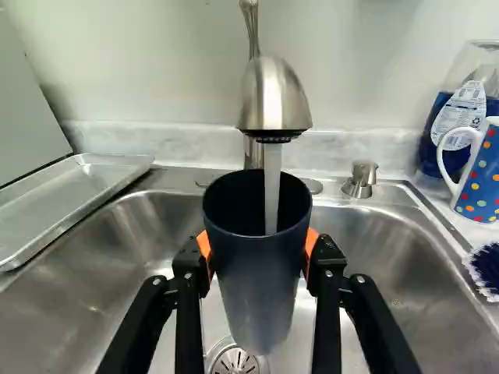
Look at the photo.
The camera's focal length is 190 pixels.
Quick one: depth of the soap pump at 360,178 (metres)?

0.333 m

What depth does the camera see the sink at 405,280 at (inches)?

11.3 in

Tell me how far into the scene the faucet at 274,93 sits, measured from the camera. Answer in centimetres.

11.6 cm

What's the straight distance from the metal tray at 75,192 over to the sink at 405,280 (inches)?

24.1 in

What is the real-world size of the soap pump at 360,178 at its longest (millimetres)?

70 mm

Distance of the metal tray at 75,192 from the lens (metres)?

0.363 m

